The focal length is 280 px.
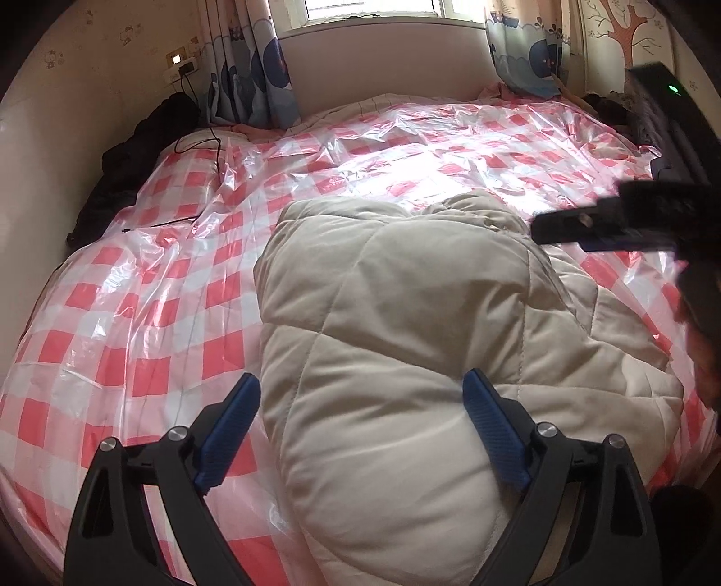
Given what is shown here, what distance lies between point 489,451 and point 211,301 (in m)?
0.36

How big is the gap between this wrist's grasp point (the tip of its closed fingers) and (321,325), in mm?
35

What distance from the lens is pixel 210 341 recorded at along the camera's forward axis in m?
0.29

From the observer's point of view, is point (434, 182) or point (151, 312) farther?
point (434, 182)

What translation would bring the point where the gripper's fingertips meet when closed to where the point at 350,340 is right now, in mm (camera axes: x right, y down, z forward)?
(-5, -15, 9)

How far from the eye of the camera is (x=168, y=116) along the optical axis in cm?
63.0

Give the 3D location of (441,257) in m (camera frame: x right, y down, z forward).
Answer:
(0.044, -0.023, 0.145)

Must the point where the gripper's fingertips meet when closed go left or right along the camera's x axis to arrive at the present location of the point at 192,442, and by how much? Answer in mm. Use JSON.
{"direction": "left", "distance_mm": 51}

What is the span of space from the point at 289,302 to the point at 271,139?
2.739 ft

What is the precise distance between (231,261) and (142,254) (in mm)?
215

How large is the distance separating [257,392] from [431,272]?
0.338ft

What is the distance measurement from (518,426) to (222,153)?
2.771 ft

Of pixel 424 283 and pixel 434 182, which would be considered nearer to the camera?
pixel 424 283

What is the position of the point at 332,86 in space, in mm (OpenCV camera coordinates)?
(-107, -813, 817)

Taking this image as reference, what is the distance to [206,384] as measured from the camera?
24.9 cm

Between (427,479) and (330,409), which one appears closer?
(427,479)

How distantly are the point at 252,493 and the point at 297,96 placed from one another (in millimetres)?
1134

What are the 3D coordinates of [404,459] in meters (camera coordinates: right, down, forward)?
(0.018, 0.064, 0.098)

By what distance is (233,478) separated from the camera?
0.18m

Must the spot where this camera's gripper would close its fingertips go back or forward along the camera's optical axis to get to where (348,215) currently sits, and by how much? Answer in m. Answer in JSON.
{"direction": "forward", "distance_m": 0.076}

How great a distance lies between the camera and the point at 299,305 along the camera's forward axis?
6.33 inches

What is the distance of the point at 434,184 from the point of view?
1.502 ft

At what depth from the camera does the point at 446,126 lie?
2.173 ft

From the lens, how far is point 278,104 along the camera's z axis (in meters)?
0.76

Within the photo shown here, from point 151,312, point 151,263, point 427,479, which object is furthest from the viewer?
point 151,263

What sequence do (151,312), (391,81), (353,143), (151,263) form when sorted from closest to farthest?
(151,312)
(151,263)
(353,143)
(391,81)

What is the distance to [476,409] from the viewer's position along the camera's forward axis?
99mm
